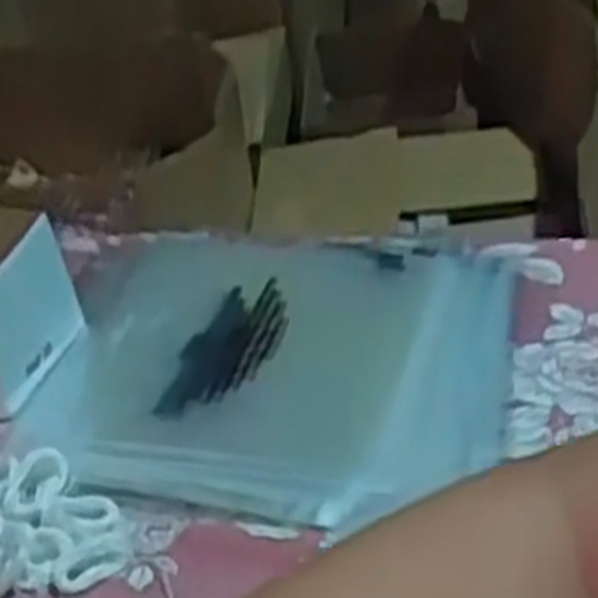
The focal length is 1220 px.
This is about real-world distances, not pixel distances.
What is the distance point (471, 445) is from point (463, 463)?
1.3 centimetres

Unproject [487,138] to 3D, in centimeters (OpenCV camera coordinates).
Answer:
(25.8, -21.8, 167.4)

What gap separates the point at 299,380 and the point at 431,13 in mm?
1348

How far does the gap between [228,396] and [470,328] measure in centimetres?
14.6

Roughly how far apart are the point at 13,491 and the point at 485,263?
11.95 inches

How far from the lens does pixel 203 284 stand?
0.749m

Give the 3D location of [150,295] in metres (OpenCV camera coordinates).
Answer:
(-0.089, -0.002, 0.747)

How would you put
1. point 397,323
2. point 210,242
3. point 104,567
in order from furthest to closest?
point 210,242 > point 397,323 > point 104,567

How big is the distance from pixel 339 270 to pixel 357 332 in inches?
2.12

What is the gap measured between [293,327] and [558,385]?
0.515ft

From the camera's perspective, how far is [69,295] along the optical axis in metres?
0.739

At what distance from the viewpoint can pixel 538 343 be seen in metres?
0.675

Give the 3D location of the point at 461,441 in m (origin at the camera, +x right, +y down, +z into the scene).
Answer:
(0.083, 0.073, 0.618)

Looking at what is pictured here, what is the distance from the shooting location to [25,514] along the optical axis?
61.2 cm

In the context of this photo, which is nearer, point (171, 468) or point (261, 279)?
point (171, 468)

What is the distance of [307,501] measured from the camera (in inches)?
23.22

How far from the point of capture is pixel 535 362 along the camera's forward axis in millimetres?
662

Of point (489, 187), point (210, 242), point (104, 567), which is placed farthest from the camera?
point (489, 187)

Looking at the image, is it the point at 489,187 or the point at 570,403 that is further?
the point at 489,187

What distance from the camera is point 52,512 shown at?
599mm

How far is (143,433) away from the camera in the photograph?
638 mm

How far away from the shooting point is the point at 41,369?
71.0 centimetres
